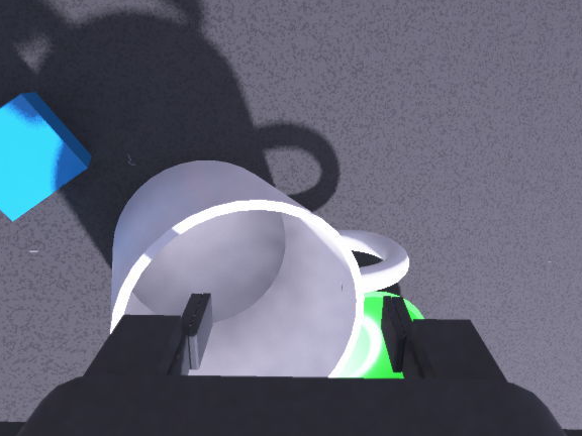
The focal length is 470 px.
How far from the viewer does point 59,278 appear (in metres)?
0.209

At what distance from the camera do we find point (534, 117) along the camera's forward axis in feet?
0.902

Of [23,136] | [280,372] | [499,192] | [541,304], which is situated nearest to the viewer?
[23,136]

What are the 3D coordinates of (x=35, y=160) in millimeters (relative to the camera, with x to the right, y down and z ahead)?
(-89, -20, 165)

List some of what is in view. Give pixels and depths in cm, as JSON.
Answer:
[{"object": "mug", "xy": [248, 270], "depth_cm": 23.4}, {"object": "cube", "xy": [25, 154], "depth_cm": 16.4}]

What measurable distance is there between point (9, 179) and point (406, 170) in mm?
185

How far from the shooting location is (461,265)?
286 mm

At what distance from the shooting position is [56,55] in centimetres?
18.6

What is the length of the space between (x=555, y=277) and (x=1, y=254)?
326 millimetres

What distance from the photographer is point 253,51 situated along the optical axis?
8.31 inches

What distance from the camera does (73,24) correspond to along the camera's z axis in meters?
0.185

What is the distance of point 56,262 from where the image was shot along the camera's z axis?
0.678 ft

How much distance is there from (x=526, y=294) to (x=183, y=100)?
0.254 m

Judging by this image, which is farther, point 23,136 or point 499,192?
point 499,192

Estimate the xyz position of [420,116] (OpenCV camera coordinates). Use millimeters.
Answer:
(70, -55, 249)

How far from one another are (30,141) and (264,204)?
0.284ft

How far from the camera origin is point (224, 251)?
0.227 meters

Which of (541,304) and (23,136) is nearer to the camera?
(23,136)
